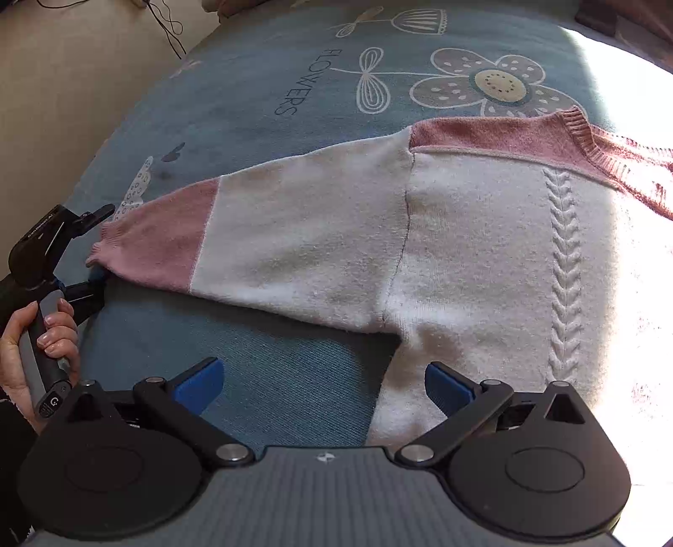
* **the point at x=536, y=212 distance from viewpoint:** 6.7 in
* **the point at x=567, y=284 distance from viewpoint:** 5.8 in
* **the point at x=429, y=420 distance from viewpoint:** 6.1 in
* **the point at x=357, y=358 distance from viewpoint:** 7.4 in
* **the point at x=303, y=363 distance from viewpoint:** 7.8 in
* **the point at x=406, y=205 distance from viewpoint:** 7.8 in
